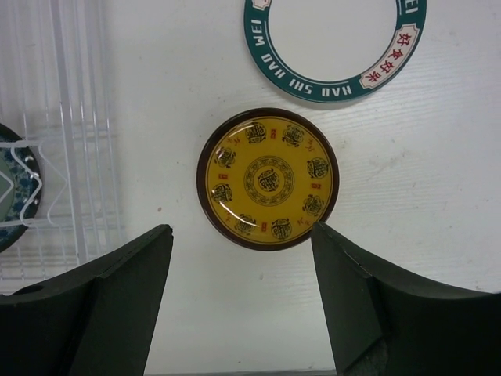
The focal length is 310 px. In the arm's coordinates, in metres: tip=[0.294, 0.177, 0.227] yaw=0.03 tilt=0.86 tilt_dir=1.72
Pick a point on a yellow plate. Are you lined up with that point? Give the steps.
Yellow plate: at (268, 172)
Spot straight below the gripper: (272, 203)
Error right in the image ≈ -0.003 m
Error up in the image ≈ 0.034 m
Image right, in the arm's axes = (cos(yaw), sin(yaw)) = (cos(0.03), sin(0.03)) = (1.000, 0.030)
Image up, in the arm's axes = (-sin(yaw), cos(yaw)) = (-0.030, 1.000)
Move = error right × image right + error up × image up = -0.003 × (1.000, 0.030) + 0.034 × (-0.030, 1.000) = (-0.004, 0.034) m
Target = tip + move = (0.294, 0.177) + (-0.004, 0.034) = (0.290, 0.211) m
Length of the move = √((-0.004)² + 0.034²) = 0.034 m
Lined up (within 0.02 m)? 0.034 ≥ 0.02, so no
